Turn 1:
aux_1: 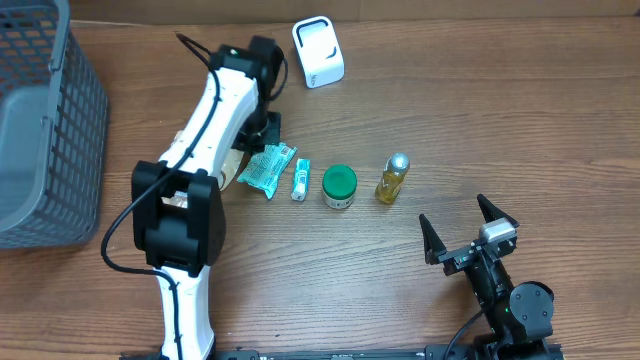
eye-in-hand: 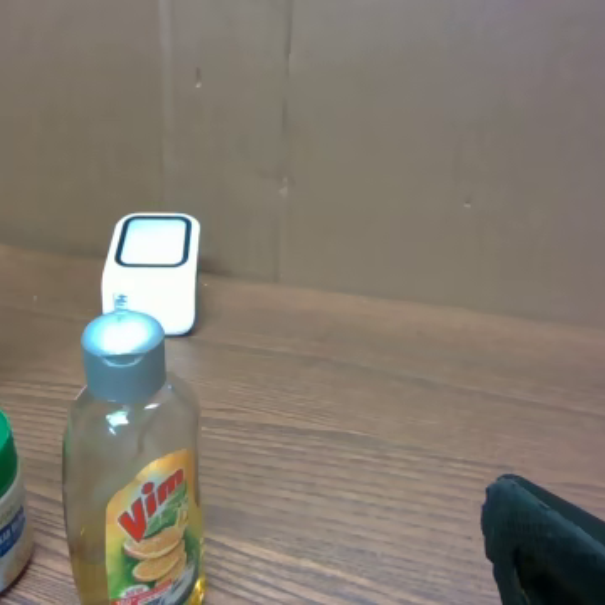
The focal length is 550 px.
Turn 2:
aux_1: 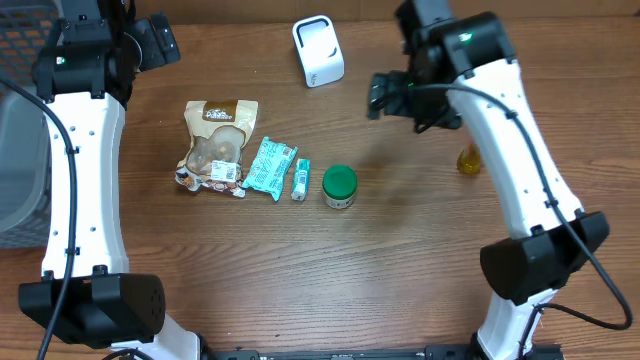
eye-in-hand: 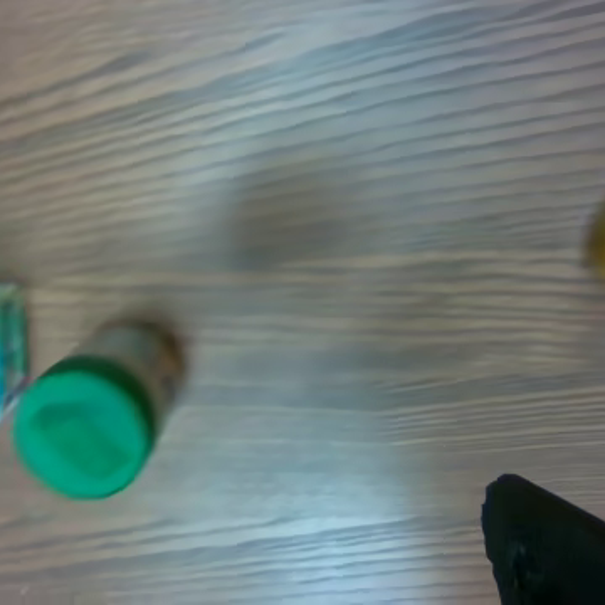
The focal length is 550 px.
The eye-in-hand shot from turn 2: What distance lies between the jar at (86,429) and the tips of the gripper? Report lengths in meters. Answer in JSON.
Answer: {"result_m": 0.171}
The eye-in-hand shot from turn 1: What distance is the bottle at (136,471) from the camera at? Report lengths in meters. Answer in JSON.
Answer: {"result_m": 0.209}
